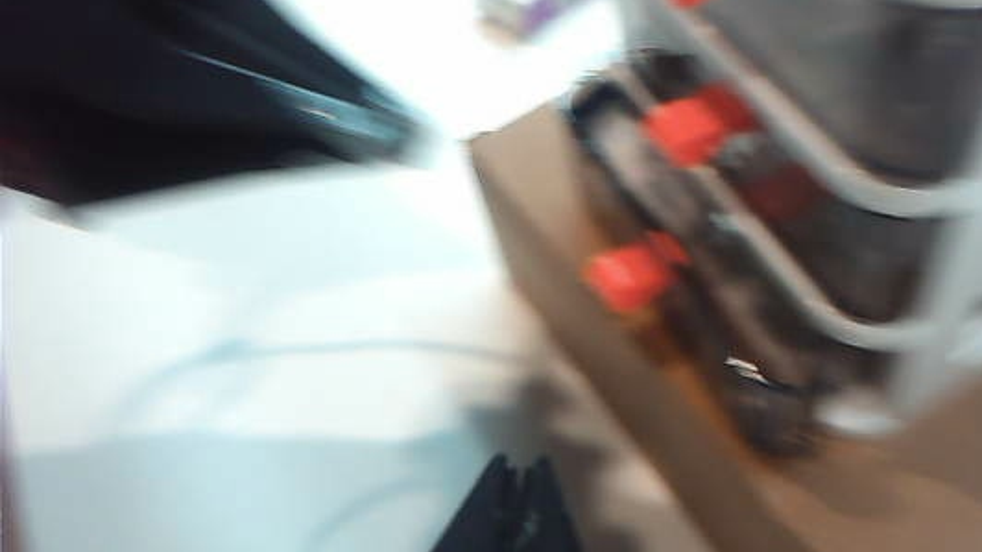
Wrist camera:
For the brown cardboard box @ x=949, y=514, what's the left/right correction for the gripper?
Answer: Should be 9.7 cm to the right.
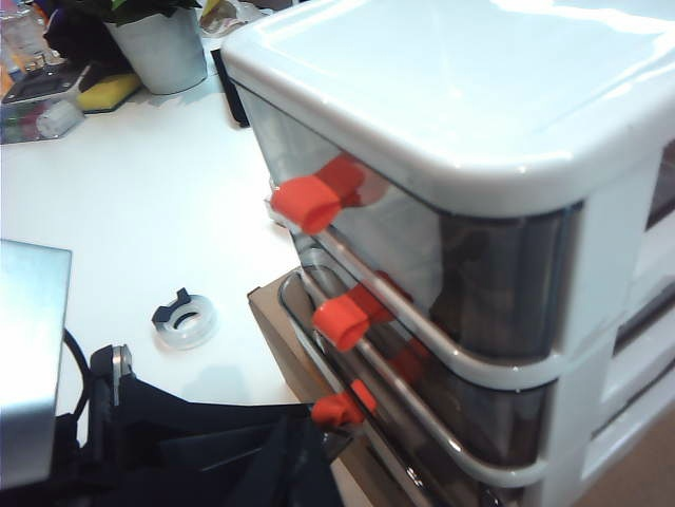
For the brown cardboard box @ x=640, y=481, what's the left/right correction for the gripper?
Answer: Should be 11.8 cm to the right.
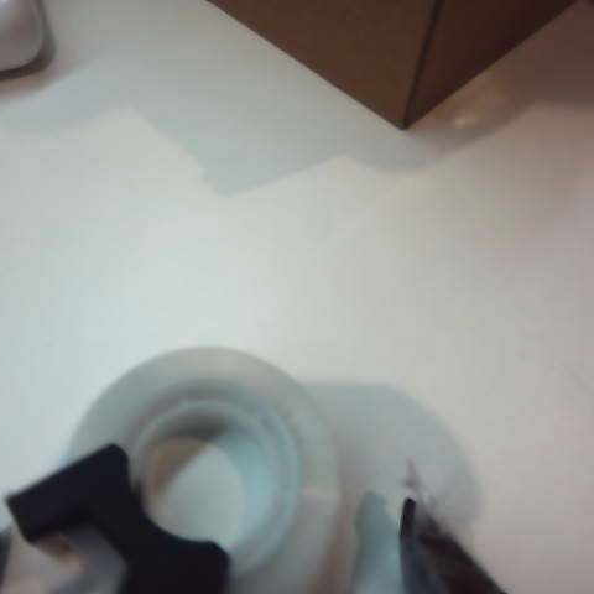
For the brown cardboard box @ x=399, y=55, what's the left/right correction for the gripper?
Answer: Should be 4.6 cm to the right.
